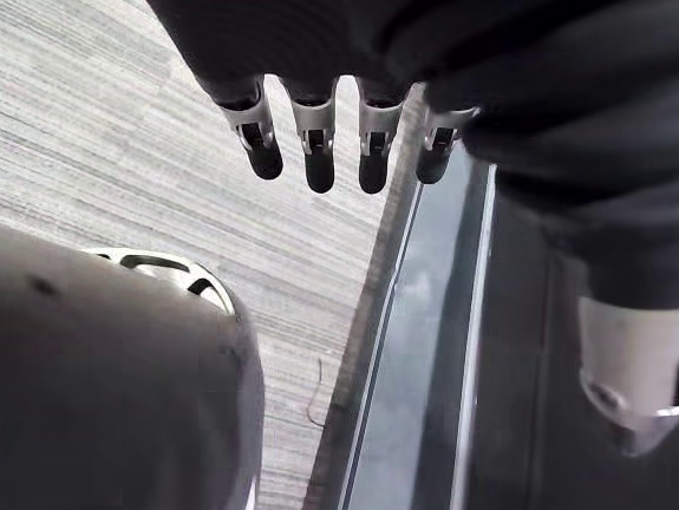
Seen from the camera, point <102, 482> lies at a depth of 10cm.
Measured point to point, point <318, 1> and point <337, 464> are 56cm apart.
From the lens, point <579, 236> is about 7cm away.
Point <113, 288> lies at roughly 14cm from the camera.
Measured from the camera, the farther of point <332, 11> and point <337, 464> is point <337, 464>.
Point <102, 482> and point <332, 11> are 13cm apart.
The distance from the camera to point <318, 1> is 6cm.
